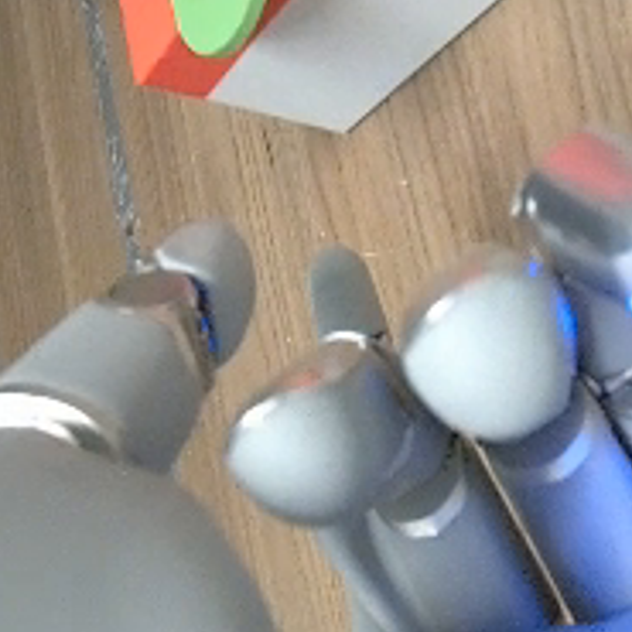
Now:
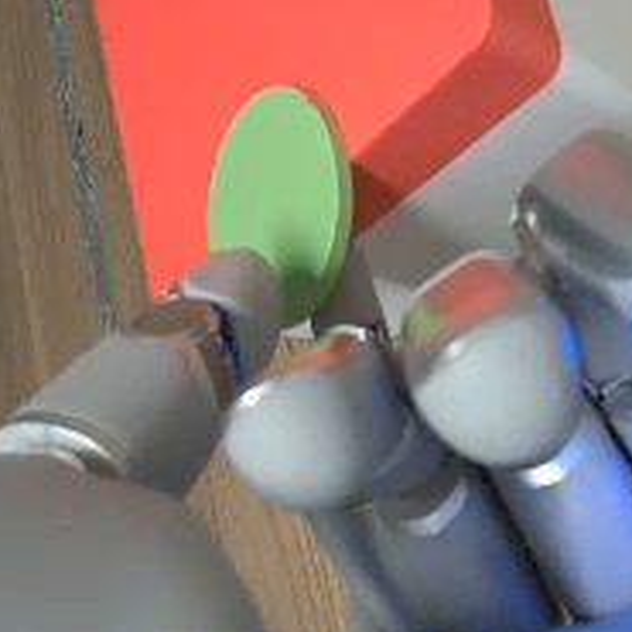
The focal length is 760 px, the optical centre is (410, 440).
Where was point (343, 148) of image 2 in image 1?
out of view
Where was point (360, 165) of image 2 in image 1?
out of view
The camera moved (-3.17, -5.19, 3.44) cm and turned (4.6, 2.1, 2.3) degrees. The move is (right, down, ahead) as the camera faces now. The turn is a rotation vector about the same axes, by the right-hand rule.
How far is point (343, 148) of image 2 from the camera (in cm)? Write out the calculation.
Same point in image 1: out of view, so can't triangulate
Depth: about 15.7 cm
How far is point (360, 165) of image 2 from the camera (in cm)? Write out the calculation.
Same point in image 1: out of view, so can't triangulate
Depth: about 15.9 cm
